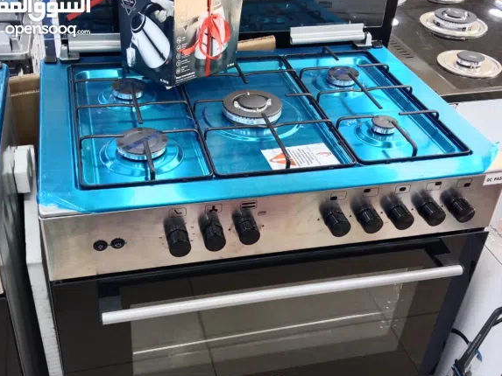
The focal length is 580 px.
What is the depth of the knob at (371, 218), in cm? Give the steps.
Edges: (360, 207), (377, 231)
Real size ≈ 5.5 cm
Size in the image = √((377 − 360)² + (231 − 207)²) = 29 px
Distance from the camera = focal length × real size ÷ size in the image = 580 × 5.5 ÷ 29 = 110.0 cm
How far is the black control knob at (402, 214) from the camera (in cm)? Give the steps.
Edges: (391, 205), (409, 227)
Real size ≈ 5.3 cm
Size in the image = √((409 − 391)² + (227 − 205)²) = 28 px
Distance from the camera = focal length × real size ÷ size in the image = 580 × 5.3 ÷ 28 = 109.8 cm
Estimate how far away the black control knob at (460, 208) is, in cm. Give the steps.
Edges: (451, 197), (470, 220)
Real size ≈ 5.7 cm
Size in the image = √((470 − 451)² + (220 − 197)²) = 30 px
Distance from the camera = focal length × real size ÷ size in the image = 580 × 5.7 ÷ 30 = 110.2 cm
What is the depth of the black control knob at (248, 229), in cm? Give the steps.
Edges: (239, 210), (253, 244)
Real size ≈ 6.6 cm
Size in the image = √((253 − 239)² + (244 − 210)²) = 37 px
Distance from the camera = focal length × real size ÷ size in the image = 580 × 6.6 ÷ 37 = 103.5 cm
